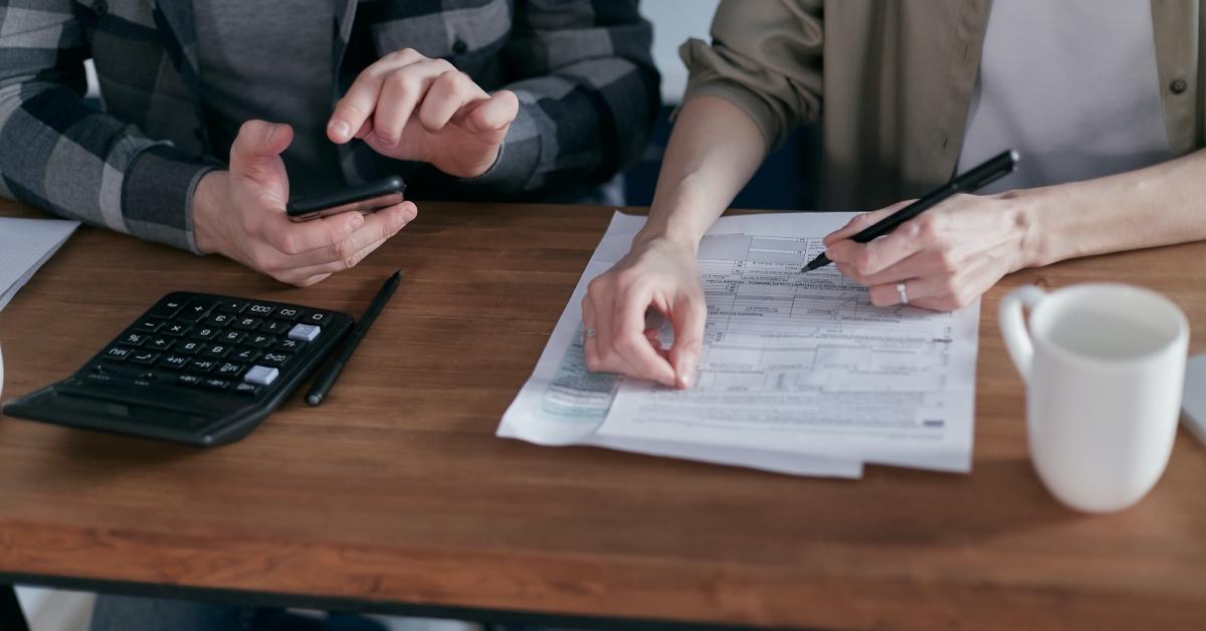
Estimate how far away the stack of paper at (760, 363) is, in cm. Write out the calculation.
Edges: (497, 425), (972, 453)
Physical size ~ 32.4 cm
Apparent size = sqrt((972 - 497)**2 + (453 - 425)**2) = 476 px
Focal length ~ 1080 px
Distance from the camera = focal length * physical size / apparent size = 1080 * 32.4 / 476 = 73.5 cm
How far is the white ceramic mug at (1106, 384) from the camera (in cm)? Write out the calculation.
Edges: (1093, 283), (1093, 513)
Physical size ~ 12.5 cm
Apparent size = 513 - 283 = 230 px
Distance from the camera = focal length * physical size / apparent size = 1080 * 12.5 / 230 = 58.7 cm
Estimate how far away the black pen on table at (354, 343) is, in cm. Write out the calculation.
Edges: (398, 269), (308, 406)
Physical size ~ 12.6 cm
Apparent size = sqrt((398 - 308)**2 + (406 - 269)**2) = 164 px
Distance from the camera = focal length * physical size / apparent size = 1080 * 12.6 / 164 = 83.0 cm
